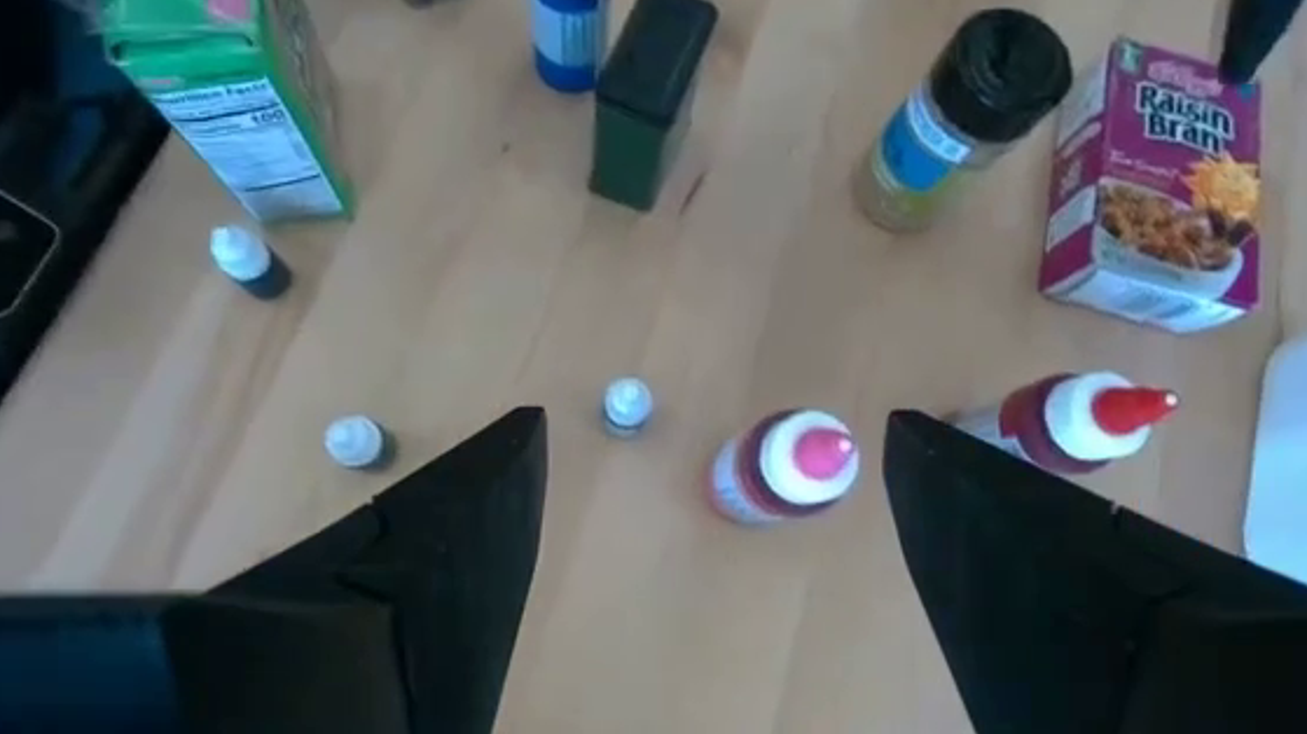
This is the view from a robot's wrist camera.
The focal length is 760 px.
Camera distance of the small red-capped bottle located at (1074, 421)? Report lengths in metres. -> 0.243
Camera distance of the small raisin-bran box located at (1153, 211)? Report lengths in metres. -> 0.328
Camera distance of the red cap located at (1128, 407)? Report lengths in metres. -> 0.230
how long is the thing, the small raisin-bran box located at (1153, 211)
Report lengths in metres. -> 0.129
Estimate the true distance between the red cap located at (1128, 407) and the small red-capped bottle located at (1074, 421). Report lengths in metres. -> 0.017
